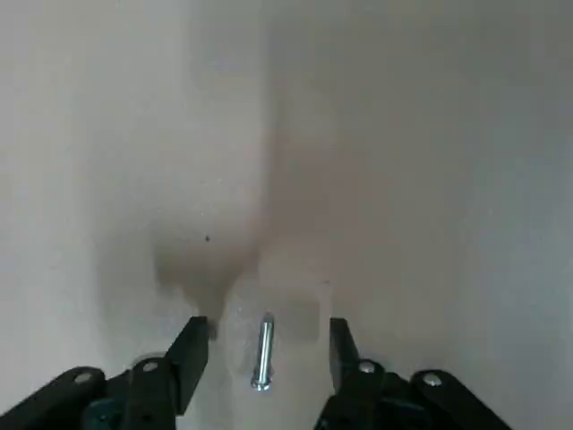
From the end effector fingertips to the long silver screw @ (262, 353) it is 1.8 cm.
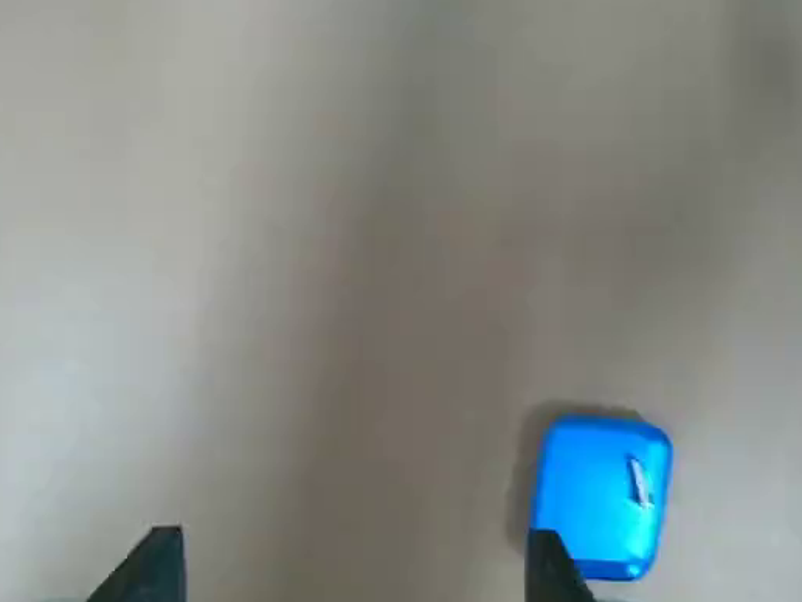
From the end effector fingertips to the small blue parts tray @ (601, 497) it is 25.8 cm.
